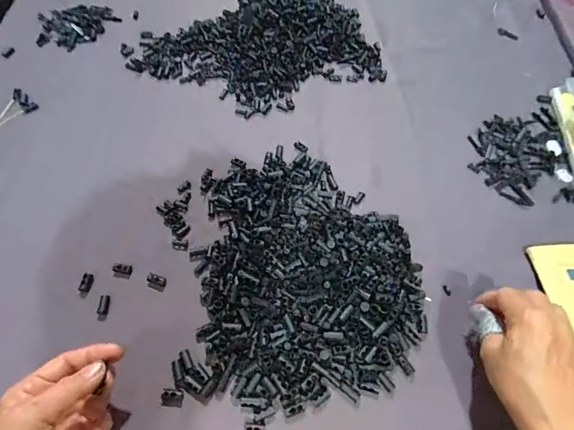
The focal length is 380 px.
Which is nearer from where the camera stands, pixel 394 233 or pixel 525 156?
pixel 394 233

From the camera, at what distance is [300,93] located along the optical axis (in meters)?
0.548

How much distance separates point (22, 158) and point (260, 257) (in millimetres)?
350

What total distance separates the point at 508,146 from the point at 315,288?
13.32 inches

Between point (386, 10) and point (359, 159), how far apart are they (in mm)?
357

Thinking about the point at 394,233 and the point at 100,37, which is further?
the point at 100,37

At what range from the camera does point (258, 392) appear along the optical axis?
0.341 metres

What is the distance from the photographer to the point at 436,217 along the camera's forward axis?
45.4 cm

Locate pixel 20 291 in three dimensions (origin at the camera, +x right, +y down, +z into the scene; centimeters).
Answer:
(-35.8, 10.3, 51.4)

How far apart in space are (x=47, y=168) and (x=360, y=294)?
1.438ft

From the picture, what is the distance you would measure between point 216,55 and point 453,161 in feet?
1.220

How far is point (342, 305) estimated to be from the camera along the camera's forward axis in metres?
0.370

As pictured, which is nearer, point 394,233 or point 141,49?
point 394,233

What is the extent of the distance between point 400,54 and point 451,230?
12.78 inches

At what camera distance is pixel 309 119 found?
52.4cm

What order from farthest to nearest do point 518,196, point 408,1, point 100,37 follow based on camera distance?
point 408,1, point 100,37, point 518,196

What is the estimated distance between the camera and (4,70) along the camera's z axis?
55.5cm

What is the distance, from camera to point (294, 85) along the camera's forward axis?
553 mm

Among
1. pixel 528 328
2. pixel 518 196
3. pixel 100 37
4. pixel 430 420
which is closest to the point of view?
pixel 528 328

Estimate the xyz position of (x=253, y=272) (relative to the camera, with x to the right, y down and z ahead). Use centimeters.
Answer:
(-3.4, 5.8, 39.0)

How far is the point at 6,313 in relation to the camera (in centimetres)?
50.5

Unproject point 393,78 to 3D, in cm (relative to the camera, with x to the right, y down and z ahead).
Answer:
(16.0, -20.5, 58.0)

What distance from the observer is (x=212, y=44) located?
0.587m
